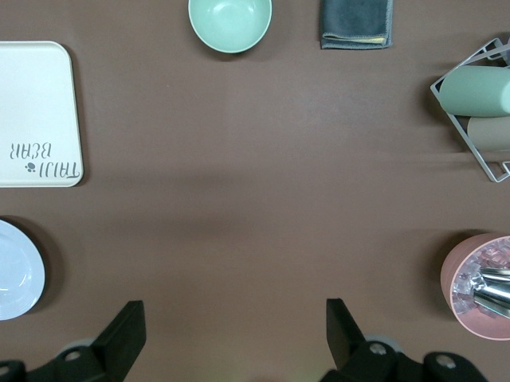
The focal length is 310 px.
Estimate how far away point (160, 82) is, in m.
0.567
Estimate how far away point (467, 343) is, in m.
0.646
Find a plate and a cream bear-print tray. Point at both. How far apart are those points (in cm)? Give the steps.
Plate: at (21, 267), depth ≈ 62.1 cm
Cream bear-print tray: at (40, 134), depth ≈ 58.6 cm
Difference in the image plane ≈ 27.0 cm
Depth difference = 62.1 - 58.6 = 3.5 cm
Distance = √(difference in the image plane² + depth difference²) = √(27.0² + 3.5²) = 27.2 cm
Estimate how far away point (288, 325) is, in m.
0.649
